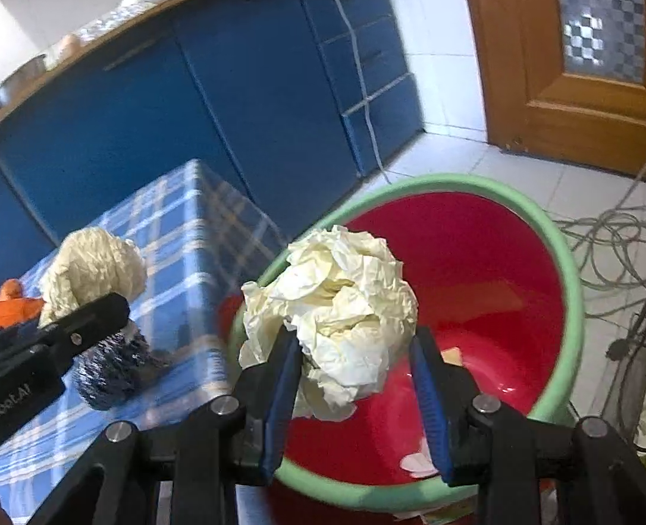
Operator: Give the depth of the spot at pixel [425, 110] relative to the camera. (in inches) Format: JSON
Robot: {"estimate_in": 51.5}
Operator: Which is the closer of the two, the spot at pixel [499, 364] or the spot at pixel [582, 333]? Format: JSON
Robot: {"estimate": "spot at pixel [582, 333]"}
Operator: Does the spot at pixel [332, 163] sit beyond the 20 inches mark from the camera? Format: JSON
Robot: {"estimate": true}
